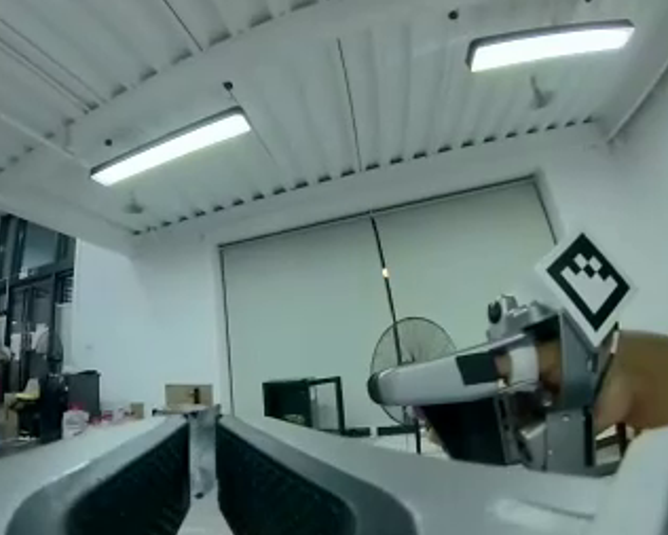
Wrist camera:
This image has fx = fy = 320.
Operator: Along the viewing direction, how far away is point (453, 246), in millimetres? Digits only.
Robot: 3514
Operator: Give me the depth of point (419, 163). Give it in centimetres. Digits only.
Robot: 343.2
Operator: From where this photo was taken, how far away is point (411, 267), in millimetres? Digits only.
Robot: 3500
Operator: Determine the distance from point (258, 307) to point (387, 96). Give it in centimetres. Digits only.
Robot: 245.4
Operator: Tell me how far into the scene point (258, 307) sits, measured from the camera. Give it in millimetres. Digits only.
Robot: 3540
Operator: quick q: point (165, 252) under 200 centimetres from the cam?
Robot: No.
